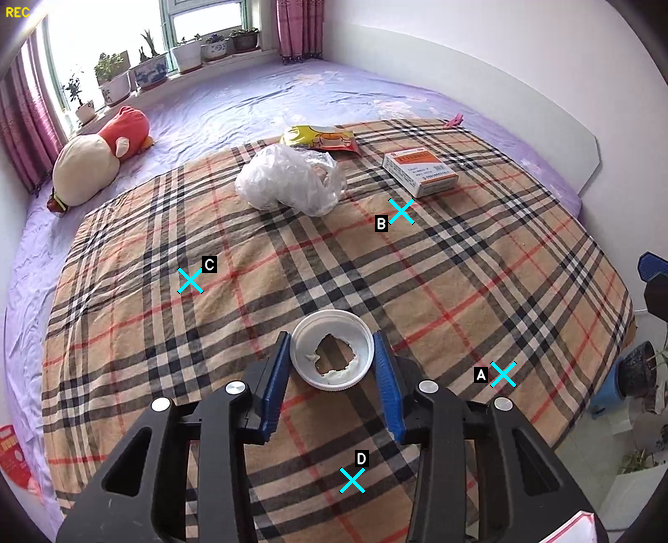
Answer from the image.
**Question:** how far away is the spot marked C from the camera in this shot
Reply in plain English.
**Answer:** Around 152 millimeters.

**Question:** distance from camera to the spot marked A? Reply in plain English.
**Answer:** I'd estimate 112 millimeters.

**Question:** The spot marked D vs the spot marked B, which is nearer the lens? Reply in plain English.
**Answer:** I'd say the spot marked D.

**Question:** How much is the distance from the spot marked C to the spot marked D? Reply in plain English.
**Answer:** 150 millimeters or so.

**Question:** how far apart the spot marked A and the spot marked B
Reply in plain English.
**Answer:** Just about 134 millimeters.

